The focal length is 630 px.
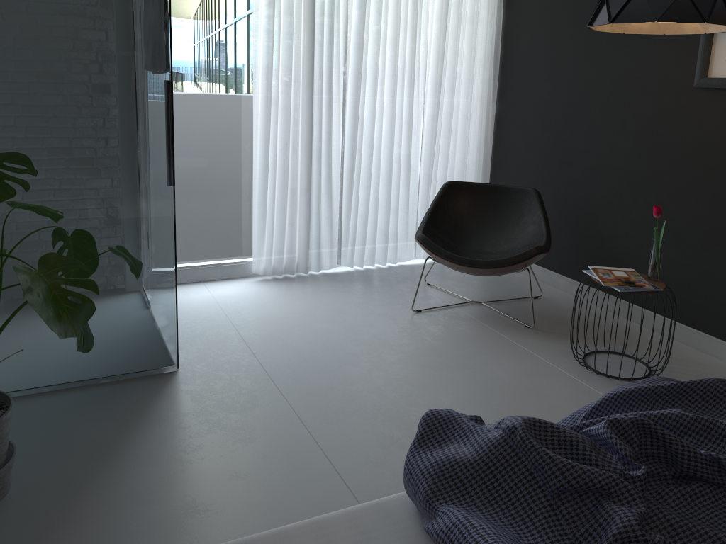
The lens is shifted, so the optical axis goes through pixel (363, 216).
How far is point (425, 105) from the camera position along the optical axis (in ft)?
14.3

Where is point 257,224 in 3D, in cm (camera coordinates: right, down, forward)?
(-68, 6, 403)

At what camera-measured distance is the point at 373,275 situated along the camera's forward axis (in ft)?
14.0

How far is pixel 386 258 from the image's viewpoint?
176 inches

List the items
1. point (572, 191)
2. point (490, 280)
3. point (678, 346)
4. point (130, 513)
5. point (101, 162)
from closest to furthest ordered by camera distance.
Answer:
1. point (130, 513)
2. point (101, 162)
3. point (678, 346)
4. point (572, 191)
5. point (490, 280)

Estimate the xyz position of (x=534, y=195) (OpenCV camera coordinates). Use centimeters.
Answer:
(106, -13, 387)

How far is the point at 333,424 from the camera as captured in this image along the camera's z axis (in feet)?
7.92

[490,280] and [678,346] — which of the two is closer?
[678,346]

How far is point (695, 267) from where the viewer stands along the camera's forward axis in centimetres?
325

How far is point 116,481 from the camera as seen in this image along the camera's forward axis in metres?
2.03

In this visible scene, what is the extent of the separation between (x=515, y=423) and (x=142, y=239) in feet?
6.18

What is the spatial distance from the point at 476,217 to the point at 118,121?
7.59 feet

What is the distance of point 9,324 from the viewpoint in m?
2.46

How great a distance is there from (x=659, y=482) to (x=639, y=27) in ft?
7.62

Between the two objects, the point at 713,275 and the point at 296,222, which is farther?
the point at 296,222

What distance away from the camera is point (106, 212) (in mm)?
2532

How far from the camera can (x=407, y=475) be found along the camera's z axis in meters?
1.26

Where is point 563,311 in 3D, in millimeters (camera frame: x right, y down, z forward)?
(1202, 570, 3746)

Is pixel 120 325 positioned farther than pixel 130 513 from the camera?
Yes

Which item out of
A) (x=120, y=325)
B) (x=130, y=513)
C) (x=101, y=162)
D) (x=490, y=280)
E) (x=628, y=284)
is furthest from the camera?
(x=490, y=280)

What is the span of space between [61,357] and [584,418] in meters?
2.09

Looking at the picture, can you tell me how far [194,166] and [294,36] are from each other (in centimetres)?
102

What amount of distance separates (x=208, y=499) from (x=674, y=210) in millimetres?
2713
